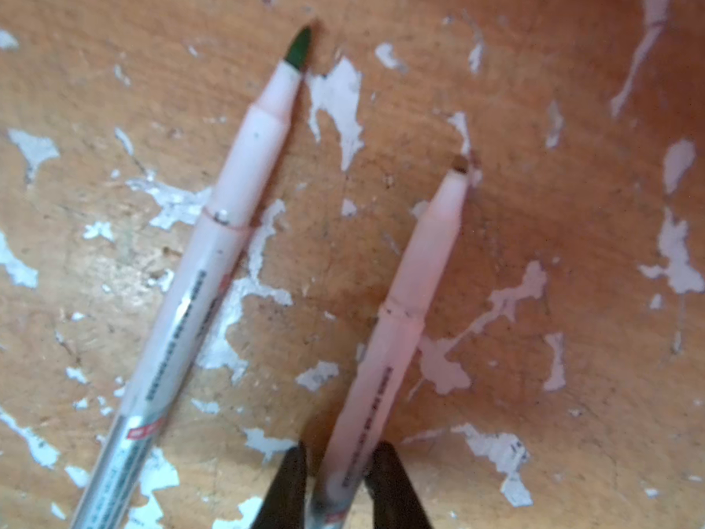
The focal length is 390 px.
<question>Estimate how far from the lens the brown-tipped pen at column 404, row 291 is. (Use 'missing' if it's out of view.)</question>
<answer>0.081 m.</answer>
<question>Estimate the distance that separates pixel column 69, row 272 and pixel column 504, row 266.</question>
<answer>0.097 m.</answer>
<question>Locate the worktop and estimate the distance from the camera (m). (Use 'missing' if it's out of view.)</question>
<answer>column 699, row 86, 0.076 m</answer>
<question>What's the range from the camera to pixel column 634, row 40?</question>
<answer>0.073 m.</answer>
